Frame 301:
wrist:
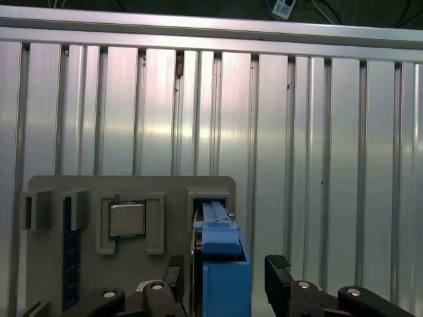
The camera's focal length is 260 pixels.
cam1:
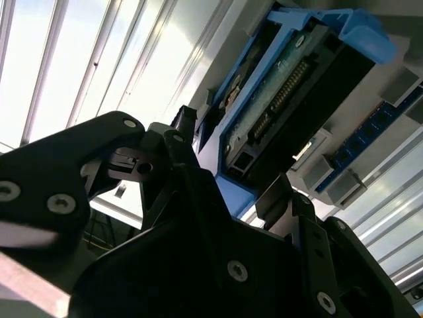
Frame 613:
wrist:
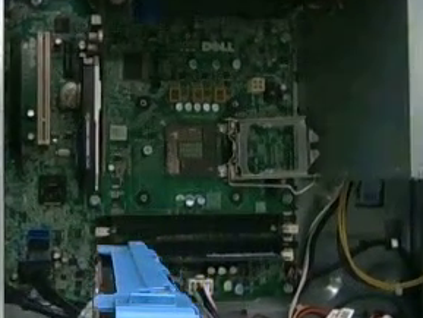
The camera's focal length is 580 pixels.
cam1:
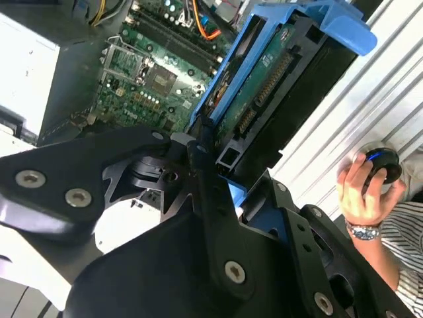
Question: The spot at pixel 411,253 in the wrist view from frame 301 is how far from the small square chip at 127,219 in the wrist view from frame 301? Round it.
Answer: 12 in

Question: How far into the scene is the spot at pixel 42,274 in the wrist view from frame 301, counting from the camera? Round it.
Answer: 10 in

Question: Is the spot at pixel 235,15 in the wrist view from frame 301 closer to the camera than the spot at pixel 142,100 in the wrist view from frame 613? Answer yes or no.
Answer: no

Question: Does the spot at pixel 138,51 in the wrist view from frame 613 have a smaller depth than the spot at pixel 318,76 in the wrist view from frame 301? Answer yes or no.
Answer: no

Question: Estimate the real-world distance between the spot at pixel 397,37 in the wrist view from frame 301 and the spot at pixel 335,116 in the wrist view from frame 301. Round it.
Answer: 4 in

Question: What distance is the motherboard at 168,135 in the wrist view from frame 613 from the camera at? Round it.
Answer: 18 in

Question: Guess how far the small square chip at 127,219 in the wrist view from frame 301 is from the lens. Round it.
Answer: 10 in

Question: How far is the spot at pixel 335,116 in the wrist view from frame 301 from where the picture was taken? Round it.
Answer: 11 in

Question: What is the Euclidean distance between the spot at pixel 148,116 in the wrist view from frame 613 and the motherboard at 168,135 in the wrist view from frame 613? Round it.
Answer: 1 in

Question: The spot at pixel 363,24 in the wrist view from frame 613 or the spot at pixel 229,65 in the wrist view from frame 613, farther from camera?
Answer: the spot at pixel 229,65 in the wrist view from frame 613

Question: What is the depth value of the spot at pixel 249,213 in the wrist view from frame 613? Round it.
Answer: 19 in

